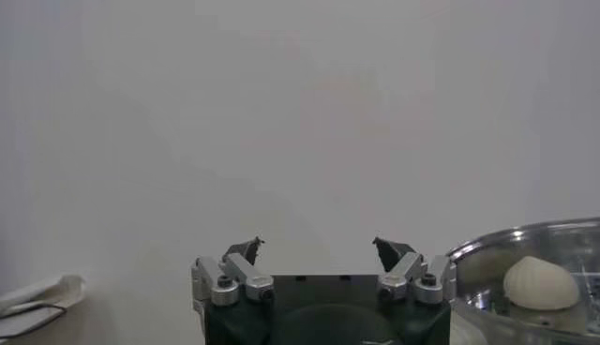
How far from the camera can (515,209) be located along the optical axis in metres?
0.616

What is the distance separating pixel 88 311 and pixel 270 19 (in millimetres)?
715

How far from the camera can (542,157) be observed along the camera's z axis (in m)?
0.608

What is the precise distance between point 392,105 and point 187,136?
41.5 cm

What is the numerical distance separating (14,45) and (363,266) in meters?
0.836

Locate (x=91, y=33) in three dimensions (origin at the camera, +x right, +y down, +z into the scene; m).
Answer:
(-0.421, -0.282, 0.612)

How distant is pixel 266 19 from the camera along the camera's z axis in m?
0.602

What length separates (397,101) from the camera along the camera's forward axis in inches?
23.98

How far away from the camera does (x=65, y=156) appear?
2.070ft

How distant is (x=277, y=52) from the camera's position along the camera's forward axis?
607 millimetres

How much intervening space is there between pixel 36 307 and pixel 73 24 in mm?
544

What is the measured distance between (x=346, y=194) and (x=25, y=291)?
64.2cm

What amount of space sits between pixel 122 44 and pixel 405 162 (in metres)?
0.614

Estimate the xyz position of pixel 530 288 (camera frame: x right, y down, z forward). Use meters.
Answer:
(0.285, 0.142, 0.380)

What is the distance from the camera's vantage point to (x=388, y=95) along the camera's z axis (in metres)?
0.609

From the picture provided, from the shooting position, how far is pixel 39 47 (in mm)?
617

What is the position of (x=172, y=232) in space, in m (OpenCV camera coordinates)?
(-0.267, 0.121, 0.633)

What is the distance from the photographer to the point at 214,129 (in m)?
0.619
